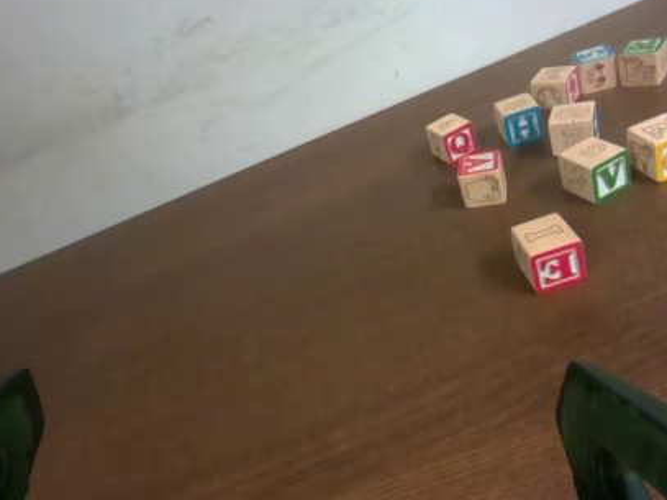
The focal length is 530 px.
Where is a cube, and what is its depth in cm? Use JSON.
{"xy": [548, 243], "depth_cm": 30.4}
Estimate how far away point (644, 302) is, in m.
0.28
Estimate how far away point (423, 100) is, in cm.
60.4
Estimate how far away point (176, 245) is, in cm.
54.8
